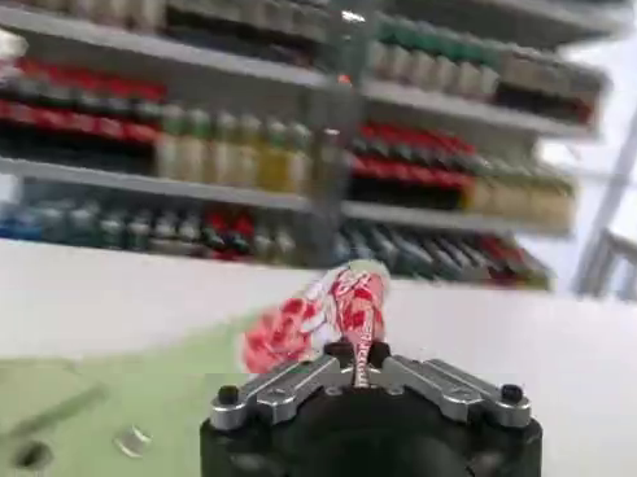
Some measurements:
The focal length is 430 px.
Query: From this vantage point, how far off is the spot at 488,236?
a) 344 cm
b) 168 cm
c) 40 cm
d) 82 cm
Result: b)
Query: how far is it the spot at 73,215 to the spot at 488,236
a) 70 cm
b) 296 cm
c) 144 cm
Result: c)
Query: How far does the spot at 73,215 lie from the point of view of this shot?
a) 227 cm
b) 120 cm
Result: b)
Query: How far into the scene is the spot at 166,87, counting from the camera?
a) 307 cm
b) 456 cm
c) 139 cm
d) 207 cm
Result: c)
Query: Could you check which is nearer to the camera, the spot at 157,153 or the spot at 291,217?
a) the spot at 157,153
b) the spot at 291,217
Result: a)
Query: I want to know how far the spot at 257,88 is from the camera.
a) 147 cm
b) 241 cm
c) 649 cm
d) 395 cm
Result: a)
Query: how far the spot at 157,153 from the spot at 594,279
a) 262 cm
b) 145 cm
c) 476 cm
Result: b)
